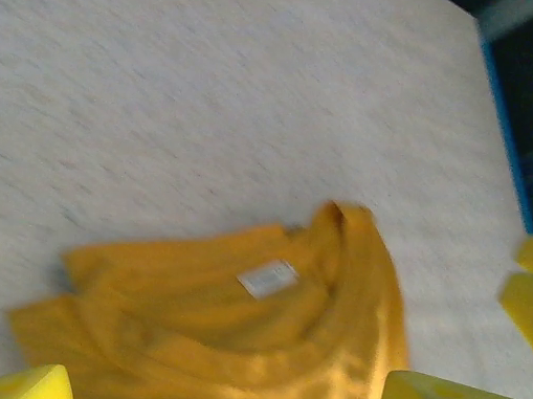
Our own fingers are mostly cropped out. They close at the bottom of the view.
0.13 m forward along the gripper axis — would that still leave it short of the t-shirt at (230, 357)? Nope.
hand lined up w/ the t-shirt at (230, 357) to within 0.04 m? Nope.
